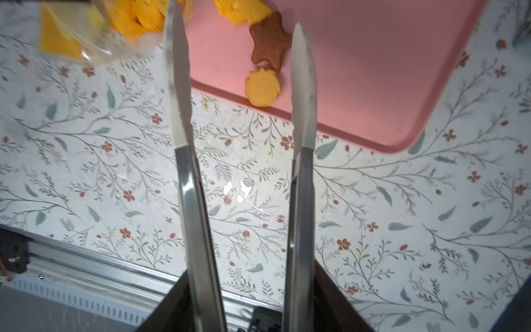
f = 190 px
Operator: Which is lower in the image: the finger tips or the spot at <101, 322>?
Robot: the spot at <101, 322>
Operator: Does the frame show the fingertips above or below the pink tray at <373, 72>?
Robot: below
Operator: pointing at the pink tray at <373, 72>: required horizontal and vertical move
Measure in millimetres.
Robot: right 133 mm, up 80 mm
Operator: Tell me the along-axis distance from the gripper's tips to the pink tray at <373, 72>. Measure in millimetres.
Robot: 175 mm
